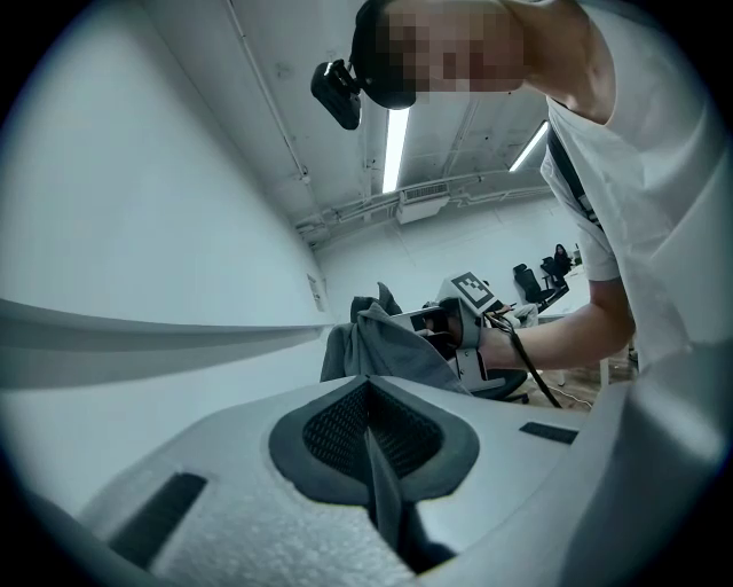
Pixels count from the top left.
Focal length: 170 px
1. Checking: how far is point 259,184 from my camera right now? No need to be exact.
About 150 centimeters
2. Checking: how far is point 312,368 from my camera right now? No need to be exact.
About 167 centimeters
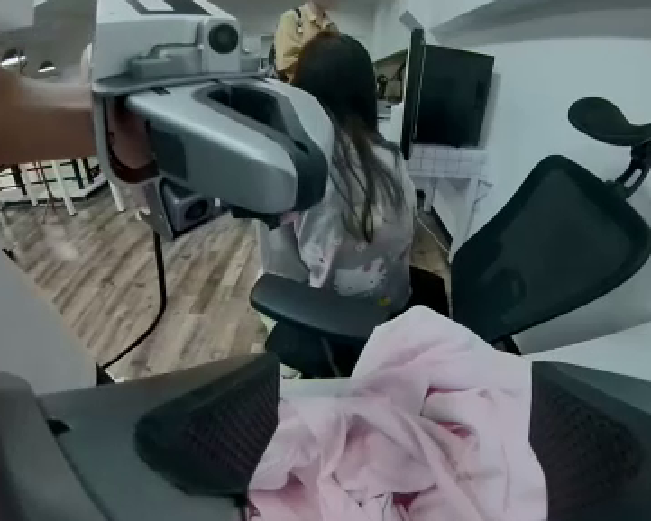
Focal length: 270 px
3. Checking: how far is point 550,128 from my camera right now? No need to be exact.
About 69 centimeters
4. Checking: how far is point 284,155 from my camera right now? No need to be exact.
About 9 centimeters
